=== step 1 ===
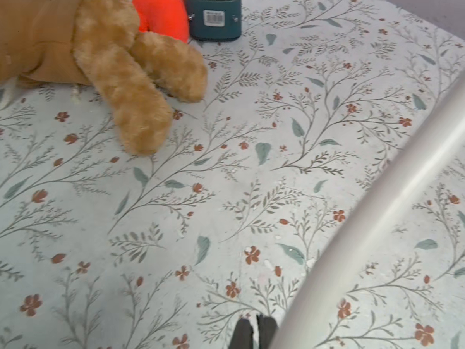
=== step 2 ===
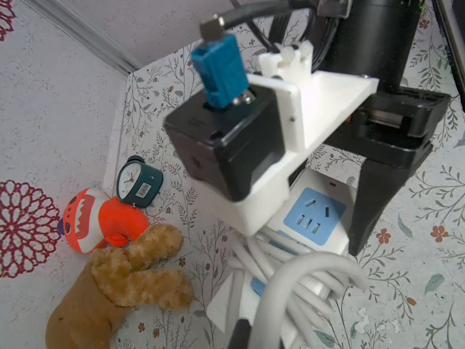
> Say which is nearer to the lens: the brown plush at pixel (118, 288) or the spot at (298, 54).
spot at (298, 54)
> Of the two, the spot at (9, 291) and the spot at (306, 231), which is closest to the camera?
spot at (306, 231)
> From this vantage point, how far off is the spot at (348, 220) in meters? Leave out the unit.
0.159
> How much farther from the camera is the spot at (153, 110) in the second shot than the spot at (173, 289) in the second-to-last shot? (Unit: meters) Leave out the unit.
0.441
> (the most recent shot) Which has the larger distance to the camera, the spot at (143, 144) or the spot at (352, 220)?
spot at (143, 144)
